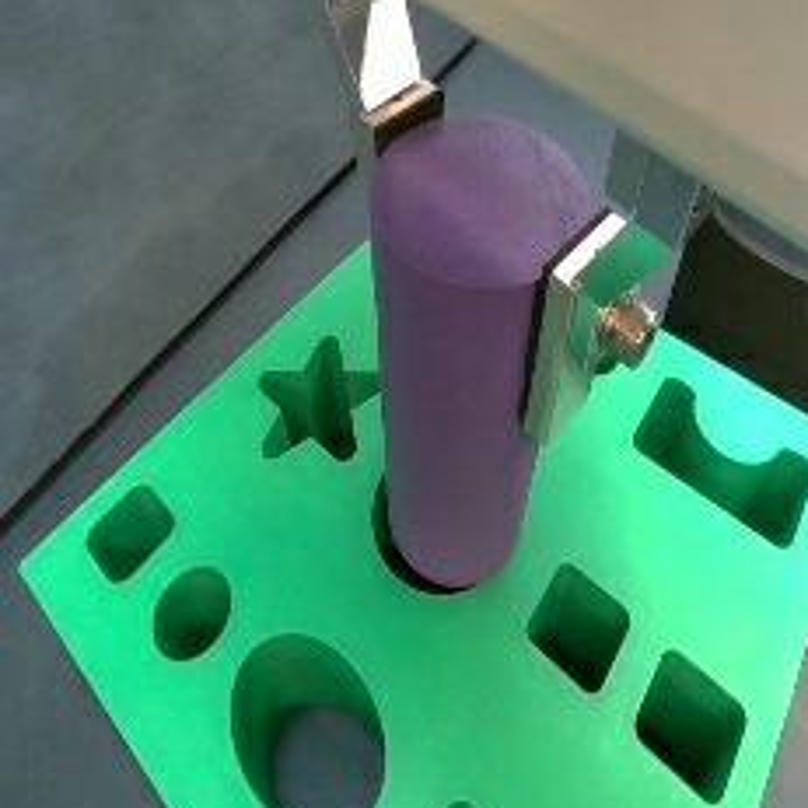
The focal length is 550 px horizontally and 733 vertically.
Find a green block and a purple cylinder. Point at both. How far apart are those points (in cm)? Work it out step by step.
Green block: at (211, 708), depth ~ 17.2 cm
Purple cylinder: at (477, 341), depth ~ 11.6 cm
Gap in the image plane ~ 11.3 cm
Depth gap = 17.2 - 11.6 = 5.6 cm
Distance = sqrt(gap in the image plane**2 + depth gap**2) = sqrt(11.3**2 + 5.6**2) = 12.6 cm
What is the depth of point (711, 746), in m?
0.187
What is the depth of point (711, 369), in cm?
23.9
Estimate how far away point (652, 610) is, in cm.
18.5
